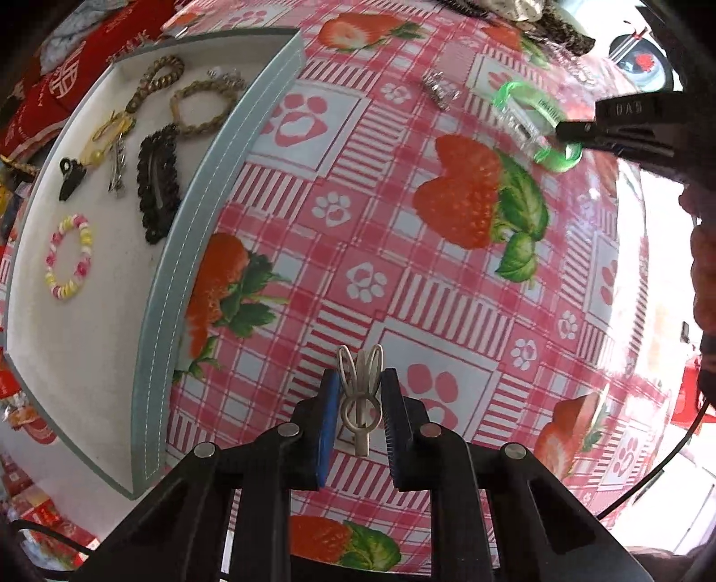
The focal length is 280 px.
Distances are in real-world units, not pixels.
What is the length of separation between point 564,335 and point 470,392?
2.71 inches

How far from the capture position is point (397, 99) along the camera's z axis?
12.7 centimetres

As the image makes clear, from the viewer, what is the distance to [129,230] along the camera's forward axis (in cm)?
10.9

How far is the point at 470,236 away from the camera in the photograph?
0.125 meters

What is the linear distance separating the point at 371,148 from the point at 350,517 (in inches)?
7.52

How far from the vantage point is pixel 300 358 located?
11.7 centimetres

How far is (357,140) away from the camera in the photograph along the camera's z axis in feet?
0.405

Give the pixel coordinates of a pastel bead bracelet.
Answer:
(70, 258)

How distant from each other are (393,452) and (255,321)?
0.262 feet

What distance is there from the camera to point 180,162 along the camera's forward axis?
0.370 feet

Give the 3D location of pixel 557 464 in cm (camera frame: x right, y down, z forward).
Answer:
(12.6, 10.1, 12.1)

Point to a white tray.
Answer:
(90,340)

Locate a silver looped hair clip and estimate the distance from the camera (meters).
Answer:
[360, 394], 0.117 meters

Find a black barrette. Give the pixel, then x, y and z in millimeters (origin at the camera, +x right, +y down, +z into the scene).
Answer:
(157, 184), at (-111, -66, 109)

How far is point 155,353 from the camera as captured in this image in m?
0.107

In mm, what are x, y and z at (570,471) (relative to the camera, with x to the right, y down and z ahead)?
(143, 113, 122)

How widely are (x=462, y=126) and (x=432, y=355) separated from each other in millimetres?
130

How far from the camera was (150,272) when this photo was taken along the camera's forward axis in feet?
0.357
